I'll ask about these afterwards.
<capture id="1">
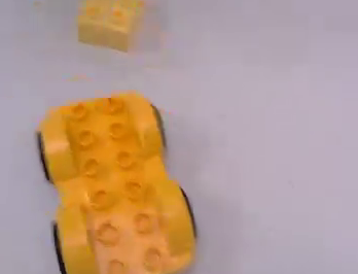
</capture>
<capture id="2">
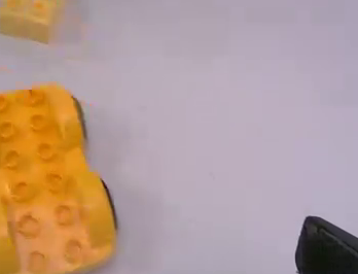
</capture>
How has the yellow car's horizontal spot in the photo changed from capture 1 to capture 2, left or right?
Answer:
left
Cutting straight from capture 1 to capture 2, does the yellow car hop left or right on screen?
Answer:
left
